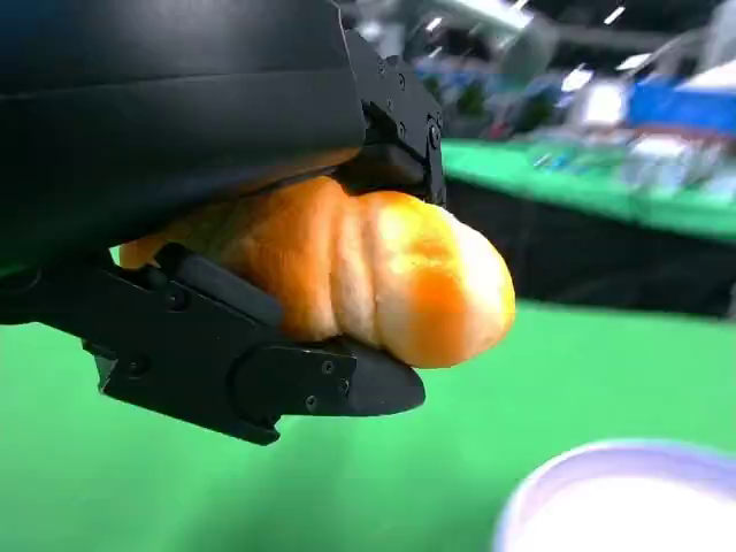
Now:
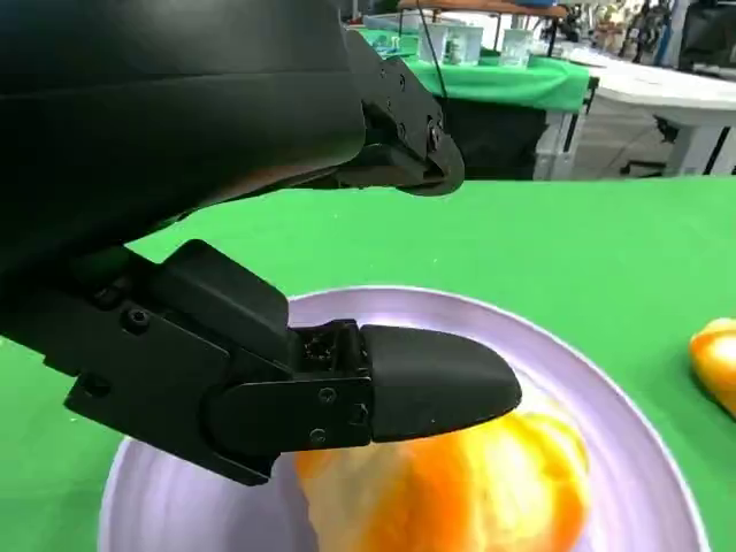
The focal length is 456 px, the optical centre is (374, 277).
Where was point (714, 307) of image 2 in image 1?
out of view
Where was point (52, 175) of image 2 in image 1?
on the gripper
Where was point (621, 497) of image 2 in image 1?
out of view
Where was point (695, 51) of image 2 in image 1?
out of view
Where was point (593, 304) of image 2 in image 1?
out of view
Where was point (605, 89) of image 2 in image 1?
out of view
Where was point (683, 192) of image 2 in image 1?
out of view
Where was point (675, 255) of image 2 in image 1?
out of view
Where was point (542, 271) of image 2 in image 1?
out of view
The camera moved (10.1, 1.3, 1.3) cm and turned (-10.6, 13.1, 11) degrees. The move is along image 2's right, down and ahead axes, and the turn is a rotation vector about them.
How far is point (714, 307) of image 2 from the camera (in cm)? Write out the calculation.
Match in image 1: out of view, so can't triangulate
Depth: about 29.7 cm
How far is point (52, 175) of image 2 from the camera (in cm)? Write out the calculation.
Match in image 1: it moves with the camera, so can't triangulate
Depth: about 5.4 cm
